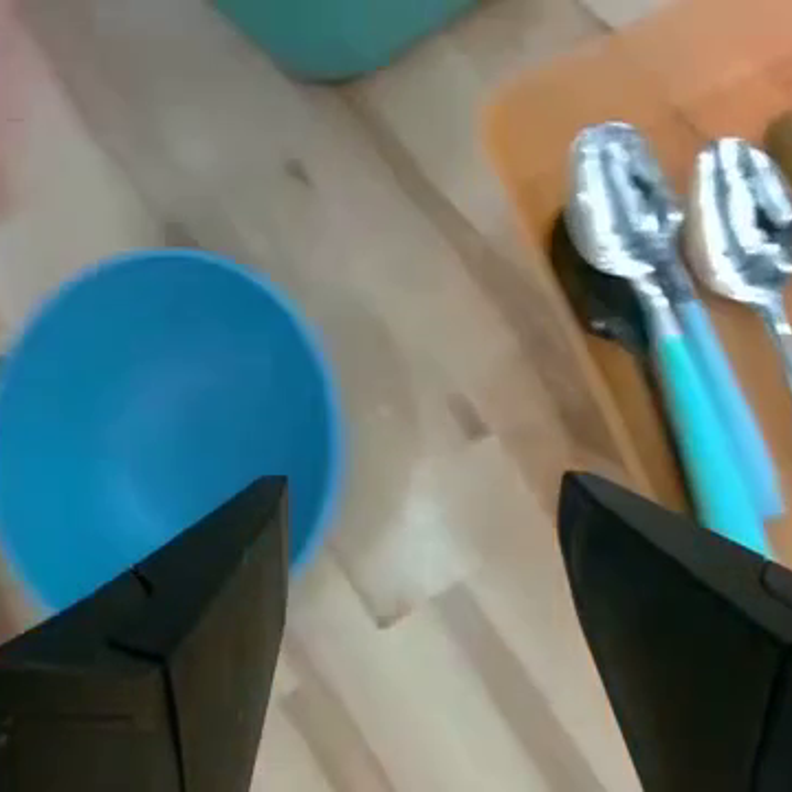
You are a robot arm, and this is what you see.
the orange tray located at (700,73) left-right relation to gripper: Right.
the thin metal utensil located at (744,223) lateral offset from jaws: Right by 5 inches.
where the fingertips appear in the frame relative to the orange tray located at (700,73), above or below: Below.
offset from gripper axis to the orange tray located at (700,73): Right by 5 inches, up by 3 inches.
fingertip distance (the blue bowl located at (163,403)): 10 inches.
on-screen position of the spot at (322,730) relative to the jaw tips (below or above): Below.
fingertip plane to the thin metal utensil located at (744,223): 7 inches.
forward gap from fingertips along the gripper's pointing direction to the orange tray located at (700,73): 9 inches.
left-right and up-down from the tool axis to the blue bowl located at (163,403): Left by 4 inches, down by 3 inches.
